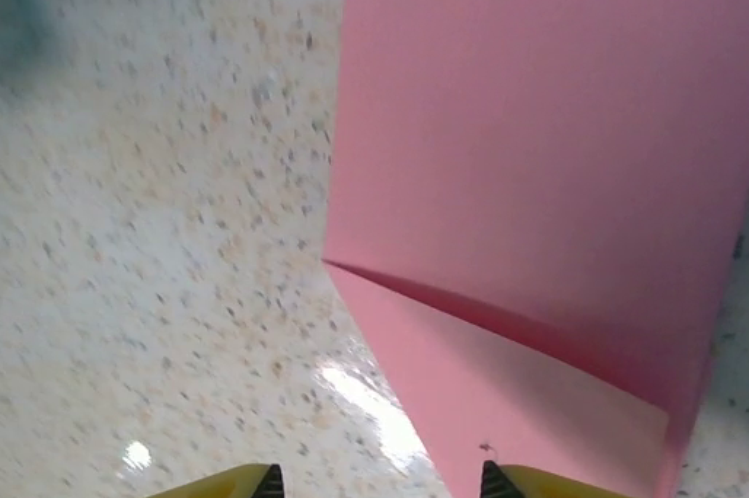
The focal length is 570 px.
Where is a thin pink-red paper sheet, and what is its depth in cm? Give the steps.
Pixel: (558, 89)
Edges: (330, 203), (737, 234)
Apparent size = sqrt((737 - 330)^2 + (234 - 203)^2) = 408 px
Actual size ≈ 9.4 cm
Distance from the camera = focal length * actual size / apparent size = 570 * 9.4 / 408 = 13.1 cm
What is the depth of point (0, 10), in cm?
21.7
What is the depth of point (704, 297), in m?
0.111
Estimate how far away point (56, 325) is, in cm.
21.9
